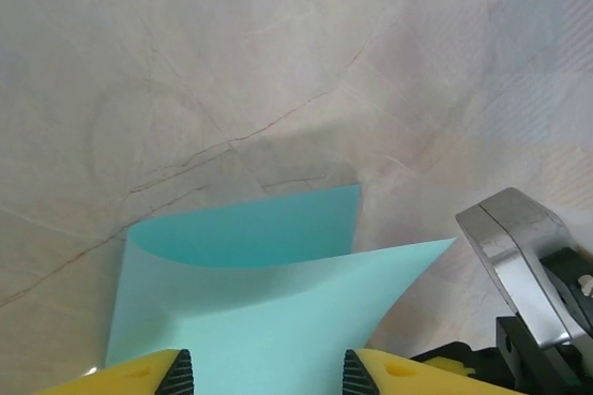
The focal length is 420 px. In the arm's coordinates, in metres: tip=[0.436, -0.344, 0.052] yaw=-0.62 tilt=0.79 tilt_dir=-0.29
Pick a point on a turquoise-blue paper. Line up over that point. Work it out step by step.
Turquoise-blue paper: pixel (256, 285)
Where the gripper would land: (198, 328)
Gap right in the picture ≈ 0.020 m
Gap up in the picture ≈ 0.007 m
Picture right, in the arm's axes = (cos(yaw), sin(yaw)) = (cos(-0.62), sin(-0.62)) = (0.814, -0.581)
Picture up, in the arm's axes = (-sin(yaw), cos(yaw)) = (0.581, 0.814)
Move = gap right × picture right + gap up × picture up = 0.020 × (0.814, -0.581) + 0.007 × (0.581, 0.814) = (0.020, -0.006) m
Target = tip + move = (0.436, -0.344) + (0.020, -0.006) = (0.456, -0.350) m
Length of the move = √(0.020² + (-0.006)²) = 0.021 m
Lined up already (within 0.02 m)? 0.021 ≥ 0.02, so no
